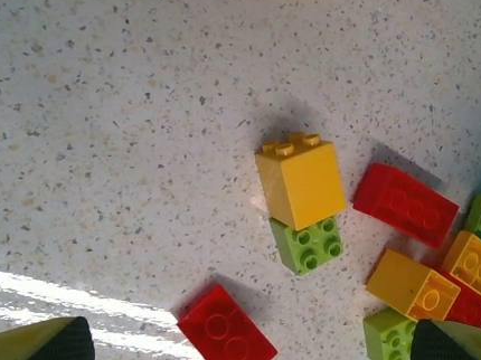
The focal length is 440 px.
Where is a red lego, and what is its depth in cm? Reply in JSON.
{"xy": [219, 330], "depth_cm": 23.3}
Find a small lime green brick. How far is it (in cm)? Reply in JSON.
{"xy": [388, 330], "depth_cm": 28.0}
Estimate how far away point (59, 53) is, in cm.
19.4
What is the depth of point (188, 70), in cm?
21.8
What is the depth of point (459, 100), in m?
0.29
